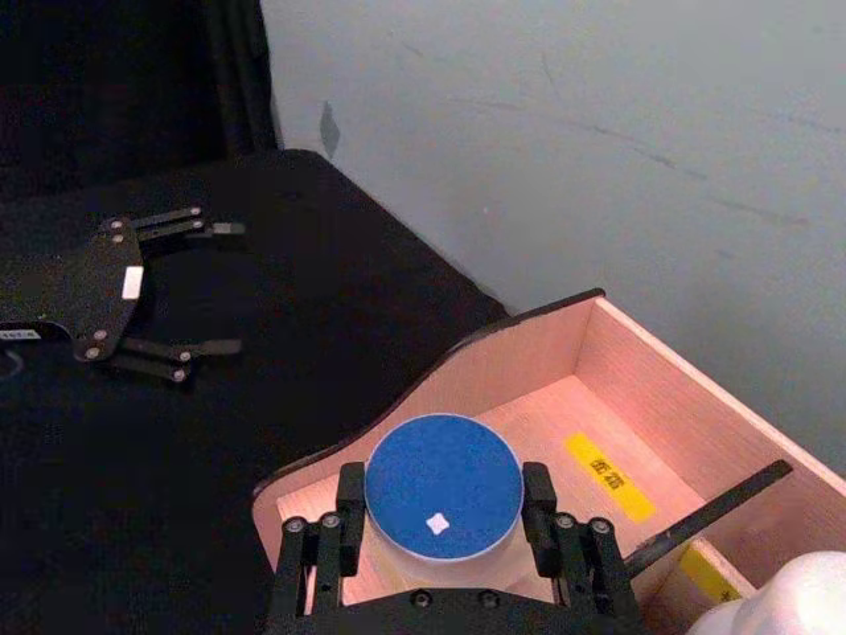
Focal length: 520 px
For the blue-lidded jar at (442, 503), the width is 4.7 centimetres.
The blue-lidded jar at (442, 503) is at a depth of 15.1 centimetres.
